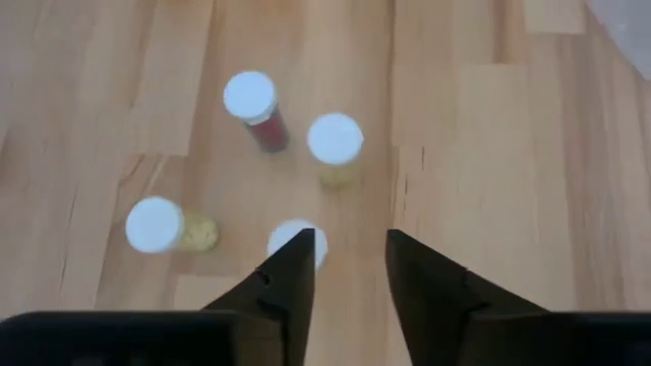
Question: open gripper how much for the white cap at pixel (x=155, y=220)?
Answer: 2.7 centimetres.

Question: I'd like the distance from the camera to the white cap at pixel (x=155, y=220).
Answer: 15.7 centimetres.

